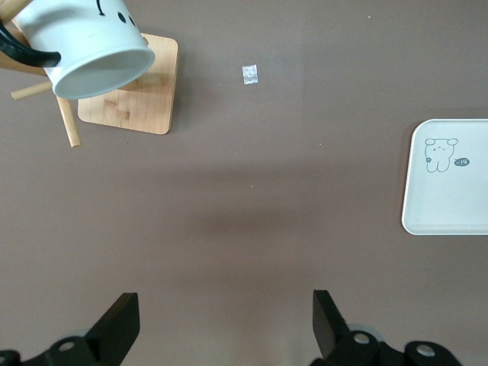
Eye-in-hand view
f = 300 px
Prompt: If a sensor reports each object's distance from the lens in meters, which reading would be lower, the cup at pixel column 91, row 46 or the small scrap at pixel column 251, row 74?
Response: the cup

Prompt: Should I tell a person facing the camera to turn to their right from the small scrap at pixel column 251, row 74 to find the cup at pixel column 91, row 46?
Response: yes

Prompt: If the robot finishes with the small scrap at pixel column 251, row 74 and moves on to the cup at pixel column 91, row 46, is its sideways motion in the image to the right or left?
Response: left

